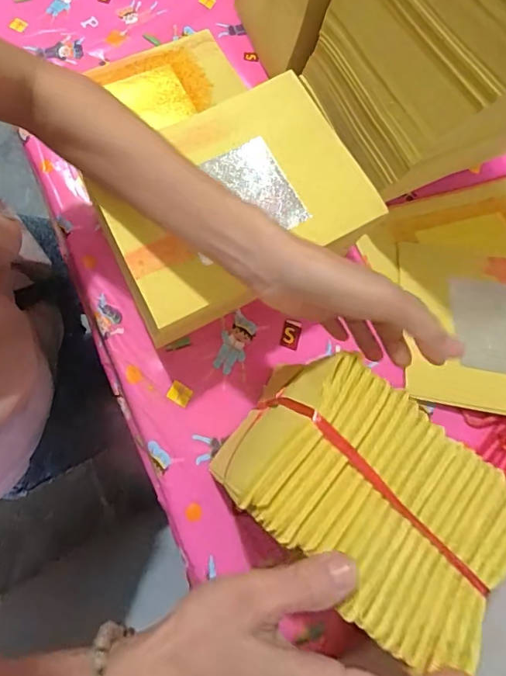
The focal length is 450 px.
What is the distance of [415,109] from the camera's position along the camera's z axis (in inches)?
14.28

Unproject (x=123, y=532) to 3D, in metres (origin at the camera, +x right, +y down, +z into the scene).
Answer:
(-0.309, 0.399, 1.132)

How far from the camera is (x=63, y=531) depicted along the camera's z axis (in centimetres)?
111.1

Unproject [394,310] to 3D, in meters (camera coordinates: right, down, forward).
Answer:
(0.075, -0.022, 0.288)

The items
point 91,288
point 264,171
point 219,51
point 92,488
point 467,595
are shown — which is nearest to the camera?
point 467,595

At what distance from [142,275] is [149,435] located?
0.574ft

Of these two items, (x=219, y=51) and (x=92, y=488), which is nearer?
(x=219, y=51)

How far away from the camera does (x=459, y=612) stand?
0.334 meters

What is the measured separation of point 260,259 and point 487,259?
1.126 feet

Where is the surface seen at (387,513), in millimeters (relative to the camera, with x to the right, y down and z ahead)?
(70, 91, 331)

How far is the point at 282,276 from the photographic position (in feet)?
0.972

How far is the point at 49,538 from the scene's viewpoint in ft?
3.622

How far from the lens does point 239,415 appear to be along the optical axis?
1.575 feet

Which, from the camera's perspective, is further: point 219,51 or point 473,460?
point 219,51

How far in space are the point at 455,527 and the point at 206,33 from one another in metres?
0.537

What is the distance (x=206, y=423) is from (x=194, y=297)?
0.496ft

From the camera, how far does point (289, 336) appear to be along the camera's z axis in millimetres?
498

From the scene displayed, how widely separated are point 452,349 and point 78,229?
355 mm

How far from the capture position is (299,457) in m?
0.318

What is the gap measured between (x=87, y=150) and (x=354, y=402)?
0.248 meters

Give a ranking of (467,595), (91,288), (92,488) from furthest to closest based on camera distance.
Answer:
(92,488), (91,288), (467,595)

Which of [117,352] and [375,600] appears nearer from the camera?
[375,600]

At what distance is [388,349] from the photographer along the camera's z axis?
15.63 inches
